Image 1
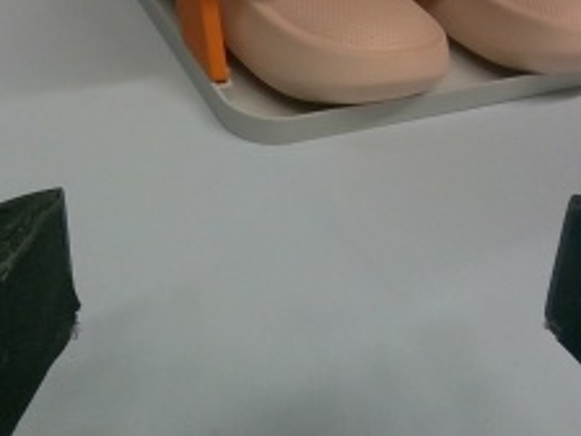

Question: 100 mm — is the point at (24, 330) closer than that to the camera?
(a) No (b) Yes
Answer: b

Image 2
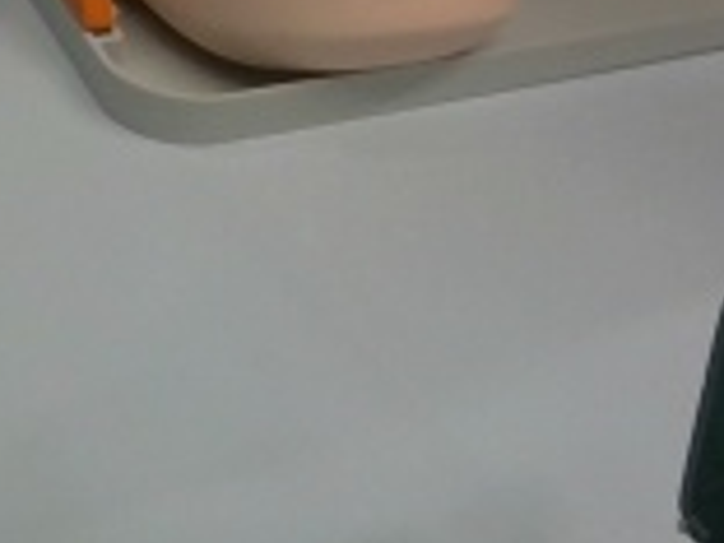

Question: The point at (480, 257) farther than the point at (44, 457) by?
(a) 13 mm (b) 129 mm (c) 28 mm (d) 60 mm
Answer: d

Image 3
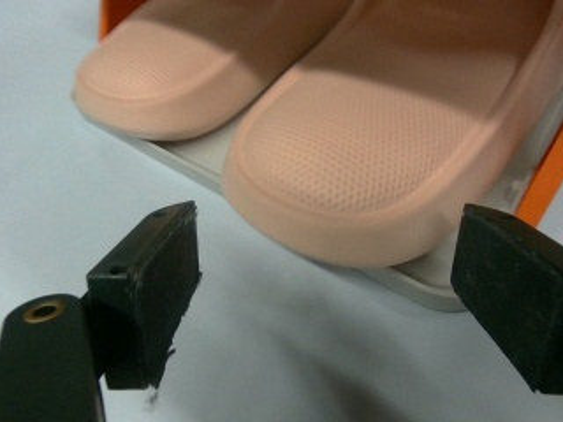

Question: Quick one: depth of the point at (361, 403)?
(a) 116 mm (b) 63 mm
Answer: a

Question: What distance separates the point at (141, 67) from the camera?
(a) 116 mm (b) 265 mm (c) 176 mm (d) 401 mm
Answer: c

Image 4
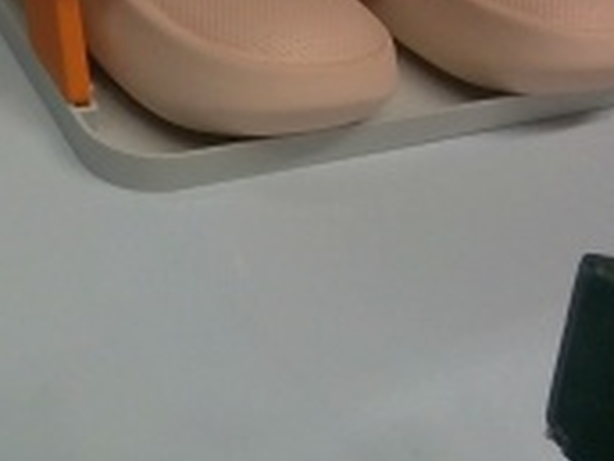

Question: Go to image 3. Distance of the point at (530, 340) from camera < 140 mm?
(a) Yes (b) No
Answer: a

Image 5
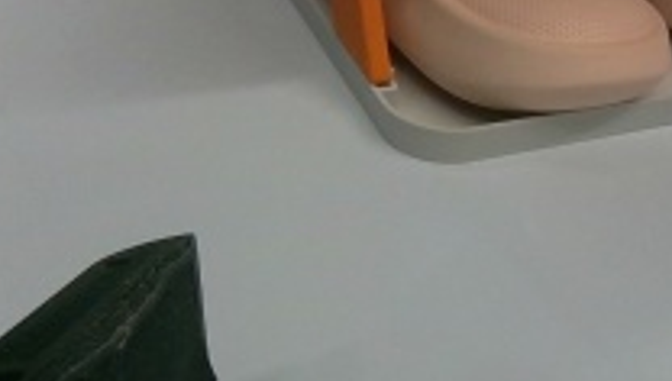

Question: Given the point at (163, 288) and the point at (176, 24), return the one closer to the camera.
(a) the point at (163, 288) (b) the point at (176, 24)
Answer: a

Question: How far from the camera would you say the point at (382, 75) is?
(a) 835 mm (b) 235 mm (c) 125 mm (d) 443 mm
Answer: b

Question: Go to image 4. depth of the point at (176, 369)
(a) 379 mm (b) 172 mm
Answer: b

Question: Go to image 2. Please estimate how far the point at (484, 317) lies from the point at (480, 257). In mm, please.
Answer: 17 mm

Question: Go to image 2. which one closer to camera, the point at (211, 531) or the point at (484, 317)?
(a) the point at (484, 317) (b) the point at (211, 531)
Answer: b

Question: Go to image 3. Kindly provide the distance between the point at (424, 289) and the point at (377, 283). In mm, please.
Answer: 19 mm

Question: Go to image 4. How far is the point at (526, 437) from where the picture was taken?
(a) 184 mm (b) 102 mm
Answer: a

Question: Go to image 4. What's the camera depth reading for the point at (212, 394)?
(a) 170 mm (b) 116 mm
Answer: a

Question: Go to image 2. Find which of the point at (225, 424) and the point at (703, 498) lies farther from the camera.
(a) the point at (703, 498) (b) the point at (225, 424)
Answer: b

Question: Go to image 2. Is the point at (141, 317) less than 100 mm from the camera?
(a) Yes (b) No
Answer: b

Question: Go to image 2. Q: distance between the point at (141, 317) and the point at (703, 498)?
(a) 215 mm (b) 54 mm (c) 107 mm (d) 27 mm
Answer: c

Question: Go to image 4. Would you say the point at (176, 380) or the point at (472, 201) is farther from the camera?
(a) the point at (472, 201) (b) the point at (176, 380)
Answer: a

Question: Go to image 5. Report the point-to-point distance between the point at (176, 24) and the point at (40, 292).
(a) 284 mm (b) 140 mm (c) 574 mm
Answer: b

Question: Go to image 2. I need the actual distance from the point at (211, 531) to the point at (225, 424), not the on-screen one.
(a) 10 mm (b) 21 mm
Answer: b

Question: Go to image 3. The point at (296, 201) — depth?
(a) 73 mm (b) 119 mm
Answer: b

